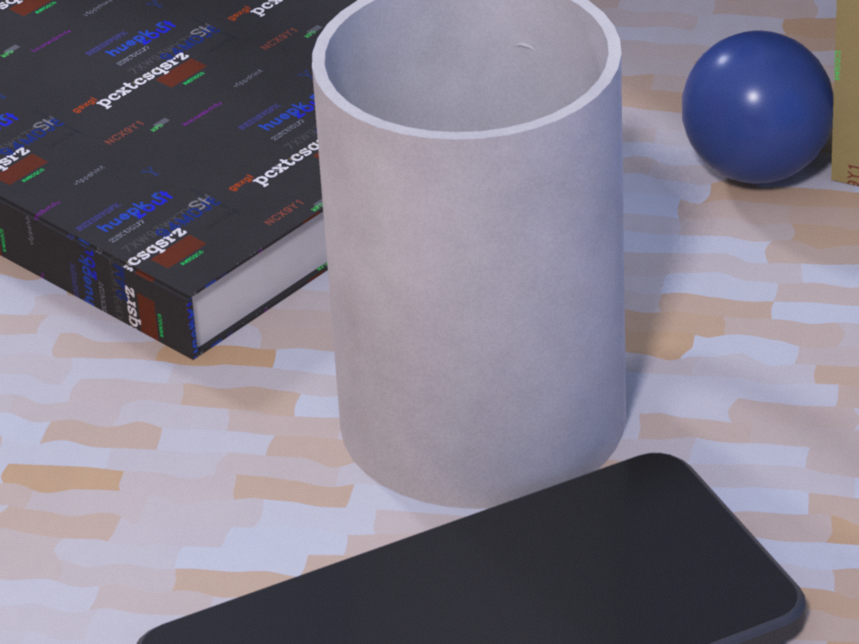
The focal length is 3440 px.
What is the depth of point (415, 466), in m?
0.859
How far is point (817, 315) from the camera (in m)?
0.920
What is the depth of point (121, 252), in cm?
92.2
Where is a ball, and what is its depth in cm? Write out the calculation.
Location: (757, 106)
Edge pixels: (757, 31), (757, 183)
Apparent size = 183 - 31 = 152 px
Physical size ≈ 4.2 cm
Depth = focal length × physical size / apparent size = 3440 × 4.2 / 152 = 95.1 cm
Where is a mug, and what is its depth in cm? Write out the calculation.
Location: (474, 242)
Edge pixels: (327, 255), (624, 251)
Apparent size = √((624 - 327)² + (255 - 251)²) = 297 px
Physical size ≈ 7.3 cm
Depth = focal length × physical size / apparent size = 3440 × 7.3 / 297 = 84.6 cm
